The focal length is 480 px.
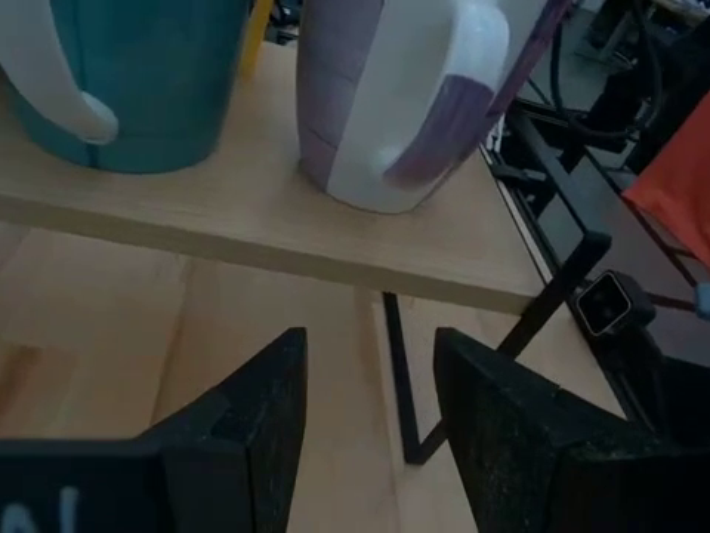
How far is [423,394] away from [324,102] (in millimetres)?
221

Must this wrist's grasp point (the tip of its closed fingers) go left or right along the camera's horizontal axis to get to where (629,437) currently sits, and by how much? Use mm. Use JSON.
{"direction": "right", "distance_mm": 30}

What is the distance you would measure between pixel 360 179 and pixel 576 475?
140 mm

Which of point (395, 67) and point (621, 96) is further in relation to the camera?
point (621, 96)

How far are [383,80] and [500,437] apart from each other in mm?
116

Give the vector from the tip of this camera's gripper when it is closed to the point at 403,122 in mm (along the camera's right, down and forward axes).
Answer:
(10, -68, 49)

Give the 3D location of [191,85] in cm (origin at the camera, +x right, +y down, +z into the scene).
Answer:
(-5.4, -6.0, 15.7)

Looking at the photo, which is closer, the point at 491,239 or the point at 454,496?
the point at 491,239

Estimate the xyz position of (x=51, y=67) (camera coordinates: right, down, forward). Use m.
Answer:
(-0.069, -0.045, 0.106)

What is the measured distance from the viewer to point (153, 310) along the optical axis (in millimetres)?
307

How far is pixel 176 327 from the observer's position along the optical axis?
30.3cm

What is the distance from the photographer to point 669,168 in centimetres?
242.2

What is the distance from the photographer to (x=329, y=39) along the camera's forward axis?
0.158 metres

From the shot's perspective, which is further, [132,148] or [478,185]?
[478,185]

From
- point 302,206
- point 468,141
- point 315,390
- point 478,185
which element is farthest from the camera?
point 315,390

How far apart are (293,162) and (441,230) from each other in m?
0.071

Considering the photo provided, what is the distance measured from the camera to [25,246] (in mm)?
310

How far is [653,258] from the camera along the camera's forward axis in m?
2.326

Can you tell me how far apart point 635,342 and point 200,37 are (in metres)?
0.392

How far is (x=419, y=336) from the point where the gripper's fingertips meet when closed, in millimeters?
263

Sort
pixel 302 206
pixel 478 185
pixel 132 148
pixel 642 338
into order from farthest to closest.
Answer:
pixel 642 338
pixel 478 185
pixel 302 206
pixel 132 148

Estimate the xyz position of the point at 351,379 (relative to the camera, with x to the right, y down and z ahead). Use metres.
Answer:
(-0.003, 0.075, 0.318)

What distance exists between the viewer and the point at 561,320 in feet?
1.434

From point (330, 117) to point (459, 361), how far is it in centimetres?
11.2

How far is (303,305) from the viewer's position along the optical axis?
1.156ft

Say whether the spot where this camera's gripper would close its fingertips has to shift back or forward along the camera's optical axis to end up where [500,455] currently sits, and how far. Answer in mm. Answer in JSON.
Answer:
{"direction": "back", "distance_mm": 34}

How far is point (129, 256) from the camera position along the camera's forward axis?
1.090ft
